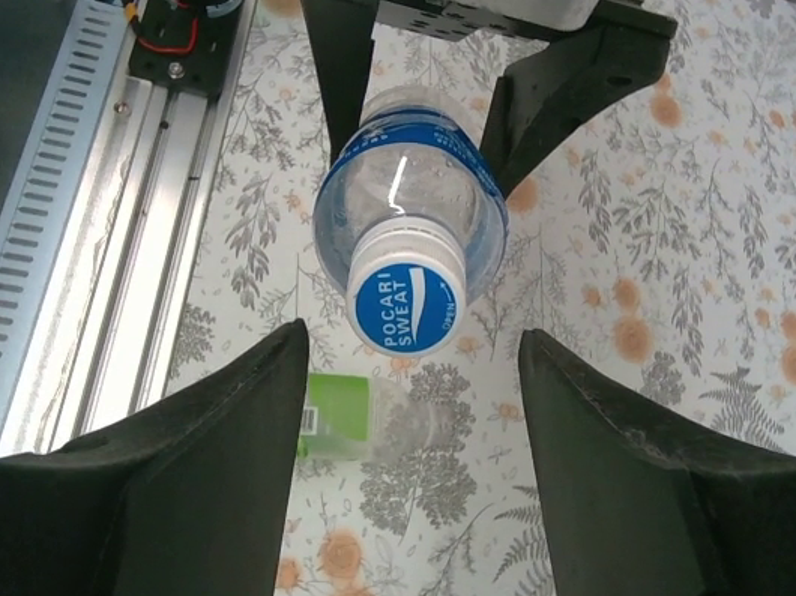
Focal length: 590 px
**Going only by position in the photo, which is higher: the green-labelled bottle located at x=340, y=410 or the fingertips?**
the fingertips

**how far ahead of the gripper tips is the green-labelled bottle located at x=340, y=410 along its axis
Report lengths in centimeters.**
9.2 cm

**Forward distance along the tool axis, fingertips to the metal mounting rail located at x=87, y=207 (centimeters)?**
22.0 cm

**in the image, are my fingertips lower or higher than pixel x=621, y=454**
higher

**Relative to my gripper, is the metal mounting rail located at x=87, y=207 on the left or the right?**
left

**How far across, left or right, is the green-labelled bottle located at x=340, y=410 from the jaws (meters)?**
0.050 m left

